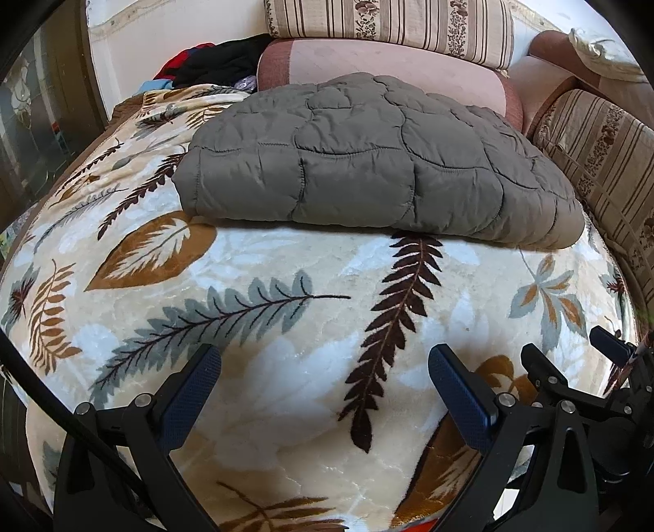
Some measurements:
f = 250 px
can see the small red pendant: No
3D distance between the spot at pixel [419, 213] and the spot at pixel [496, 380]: 16.5 centimeters
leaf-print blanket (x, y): [260, 312]
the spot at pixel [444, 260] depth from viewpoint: 24.2 centimeters
